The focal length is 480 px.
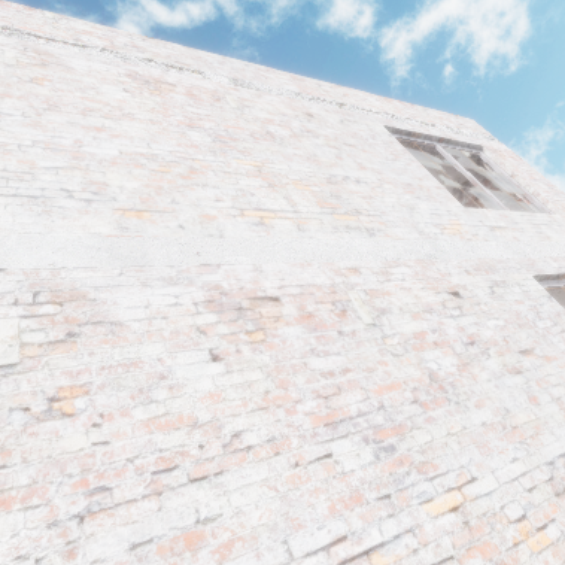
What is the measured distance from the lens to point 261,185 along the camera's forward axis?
4.66m

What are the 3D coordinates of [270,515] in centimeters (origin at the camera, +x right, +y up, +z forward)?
(-3, -108, 248)

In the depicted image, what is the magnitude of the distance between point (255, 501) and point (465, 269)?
3.29 meters

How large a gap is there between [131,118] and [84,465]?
3433mm

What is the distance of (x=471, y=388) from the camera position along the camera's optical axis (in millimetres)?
3532

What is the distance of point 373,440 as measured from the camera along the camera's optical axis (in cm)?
295

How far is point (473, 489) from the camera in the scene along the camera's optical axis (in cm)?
291

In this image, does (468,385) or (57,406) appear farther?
(468,385)

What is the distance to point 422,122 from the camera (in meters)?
8.24

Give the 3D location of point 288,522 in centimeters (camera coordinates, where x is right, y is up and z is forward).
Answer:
(6, -112, 248)

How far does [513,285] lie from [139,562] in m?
4.20

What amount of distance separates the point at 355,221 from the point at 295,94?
3159 millimetres

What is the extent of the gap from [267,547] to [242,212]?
260 cm

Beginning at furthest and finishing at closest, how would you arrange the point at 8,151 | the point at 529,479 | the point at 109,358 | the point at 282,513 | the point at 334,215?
the point at 334,215 > the point at 8,151 > the point at 529,479 > the point at 109,358 > the point at 282,513

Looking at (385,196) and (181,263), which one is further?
(385,196)

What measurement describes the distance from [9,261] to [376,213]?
3299mm

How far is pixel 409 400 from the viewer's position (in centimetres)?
326

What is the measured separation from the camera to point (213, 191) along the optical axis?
4.31 m

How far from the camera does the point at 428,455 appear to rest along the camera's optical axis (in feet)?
9.80

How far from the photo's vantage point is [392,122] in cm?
760

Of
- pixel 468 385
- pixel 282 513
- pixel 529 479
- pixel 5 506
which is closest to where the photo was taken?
pixel 5 506

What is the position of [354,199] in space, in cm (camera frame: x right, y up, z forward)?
(80, 93, 511)

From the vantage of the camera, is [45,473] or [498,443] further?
[498,443]
